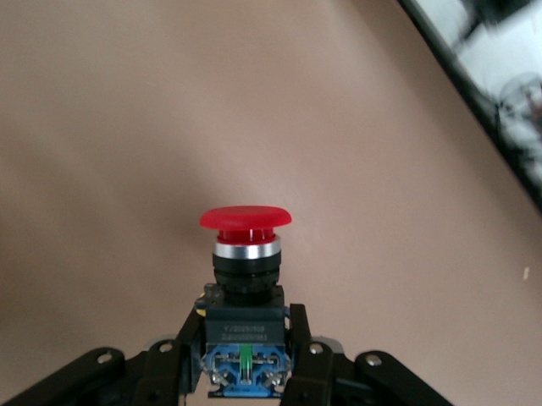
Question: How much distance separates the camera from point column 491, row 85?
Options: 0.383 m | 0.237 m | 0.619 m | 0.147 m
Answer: 0.383 m

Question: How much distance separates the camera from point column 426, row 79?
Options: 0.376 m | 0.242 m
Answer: 0.376 m

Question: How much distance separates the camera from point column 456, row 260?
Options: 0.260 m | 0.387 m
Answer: 0.387 m

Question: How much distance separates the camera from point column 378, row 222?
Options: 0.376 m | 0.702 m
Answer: 0.376 m

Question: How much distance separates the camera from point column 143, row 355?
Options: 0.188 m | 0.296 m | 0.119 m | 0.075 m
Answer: 0.119 m

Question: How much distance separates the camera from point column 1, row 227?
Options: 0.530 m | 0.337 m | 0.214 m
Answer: 0.337 m

